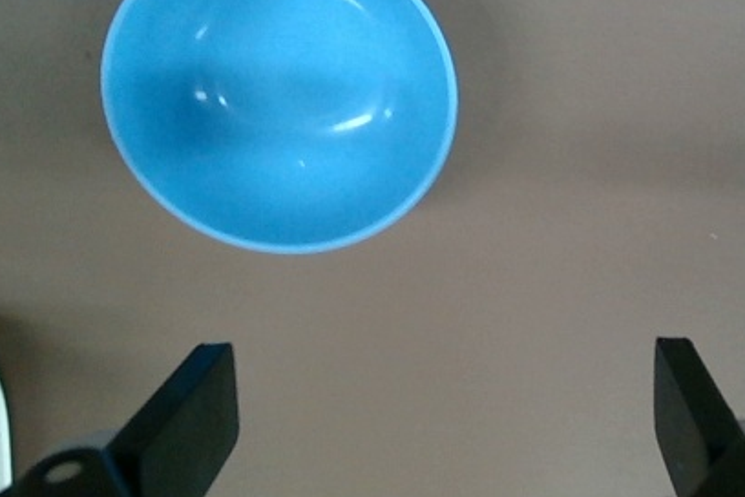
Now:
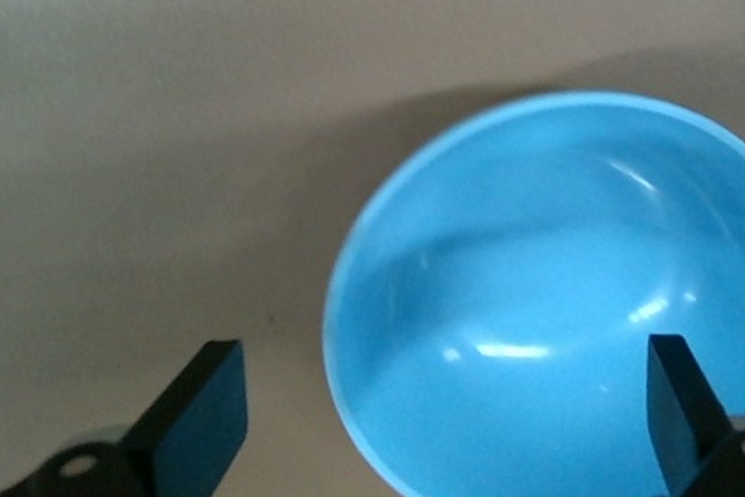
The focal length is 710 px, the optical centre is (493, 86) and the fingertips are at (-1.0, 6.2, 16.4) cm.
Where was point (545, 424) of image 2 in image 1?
[254, 171]
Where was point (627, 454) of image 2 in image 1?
[311, 213]
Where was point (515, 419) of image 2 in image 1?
[234, 159]
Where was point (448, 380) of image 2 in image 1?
[192, 113]
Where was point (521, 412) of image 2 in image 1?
[240, 157]
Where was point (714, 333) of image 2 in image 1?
[394, 145]
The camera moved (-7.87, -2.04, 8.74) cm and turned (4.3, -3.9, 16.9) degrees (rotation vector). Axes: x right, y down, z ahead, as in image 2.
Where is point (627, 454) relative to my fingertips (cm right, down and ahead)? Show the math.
Match in image 1: (311, 213)
Lens distortion: small
Corrected for the turn = (311, 213) rotated by (-4.3, 3.9, -16.9) degrees = (411, 307)
Shift in x = 411 - 627 = -216 px
Pixels from centre = 411 - 493 = -82 px
Depth = (focal length × move right - pixels from centre × move ahead) / shift = (710 × (-7.87) - (-82) × 8.74) / (-216) = (-5587.7 - (-716.68)) / (-216) = -4871.02 / (-216) = 22.6 cm
Right of the camera = (x - centre x) × depth / focal length = (627 - 493) × 22.6 / 710 = 4.3 cm
Down from the camera = (y - centre y) × depth / focal length = (454 - 86) × 22.6 / 710 = 11.7 cm
From the fingertips = (right, down, depth) - fingertips = (4.3, 11.7, 22.6) - (-1.0, 6.2, 16.4) = (5.3, 5.5, 6.2) cm
Would the fingertips close on that exact spot? no
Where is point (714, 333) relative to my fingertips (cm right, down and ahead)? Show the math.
Match in image 1: (394, 145)
Lens distortion: small
Corrected for the turn = (394, 145) rotated by (-4.3, 3.9, -16.9) degrees = (471, 217)
Shift in x = 471 - 714 = -243 px
Pixels from centre = 471 - 493 = -22 px
Depth = (focal length × move right - pixels from centre × move ahead) / shift = (710 × (-7.87) - (-22) × 8.74) / (-243) = (-5587.7 - (-192.28)) / (-243) = -5395.42 / (-243) = 22.2 cm
Right of the camera = (x - centre x) × depth / focal length = (714 - 493) × 22.2 / 710 = 6.9 cm
Down from the camera = (y - centre y) × depth / focal length = (333 - 86) × 22.2 / 710 = 7.7 cm
From the fingertips = (right, down, depth) - fingertips = (6.9, 7.7, 22.2) - (-1.0, 6.2, 16.4) = (7.9, 1.5, 5.8) cm
Would the fingertips close on that exact spot? no
